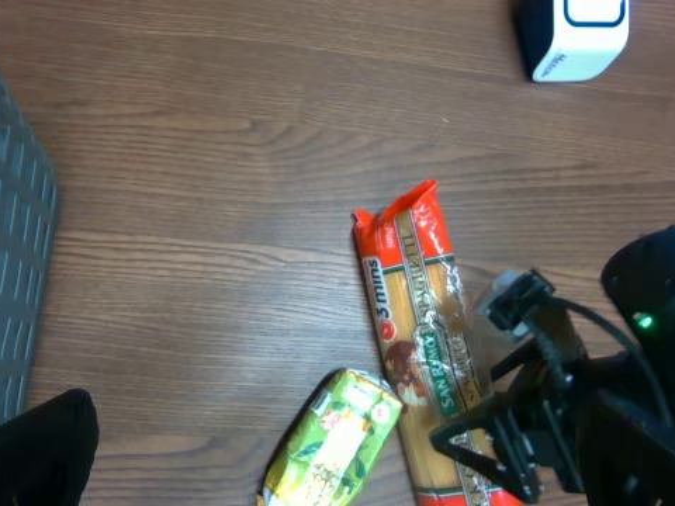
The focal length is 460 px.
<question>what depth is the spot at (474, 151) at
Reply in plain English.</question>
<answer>The distance from the camera to the spot at (474, 151) is 474 millimetres.</answer>
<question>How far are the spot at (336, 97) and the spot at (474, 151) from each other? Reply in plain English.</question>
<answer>As the crow flies, the spot at (336, 97) to the spot at (474, 151) is 152 millimetres.</answer>
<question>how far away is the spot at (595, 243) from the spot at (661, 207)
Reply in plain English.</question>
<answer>From the spot at (661, 207) to the spot at (595, 243) it is 102 millimetres.</answer>
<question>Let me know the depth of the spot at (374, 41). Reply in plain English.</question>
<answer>In camera coordinates, the spot at (374, 41) has a depth of 480 millimetres.</answer>
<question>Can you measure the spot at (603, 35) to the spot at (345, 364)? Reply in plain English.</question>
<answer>In the real scene, the spot at (603, 35) and the spot at (345, 364) are separated by 415 millimetres, point to point.</answer>
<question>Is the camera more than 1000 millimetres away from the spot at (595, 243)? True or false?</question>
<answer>False</answer>
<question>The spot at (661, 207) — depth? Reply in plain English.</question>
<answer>Seen from the camera, the spot at (661, 207) lies at a depth of 505 millimetres.</answer>
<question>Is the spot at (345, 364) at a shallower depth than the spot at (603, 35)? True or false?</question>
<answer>True</answer>
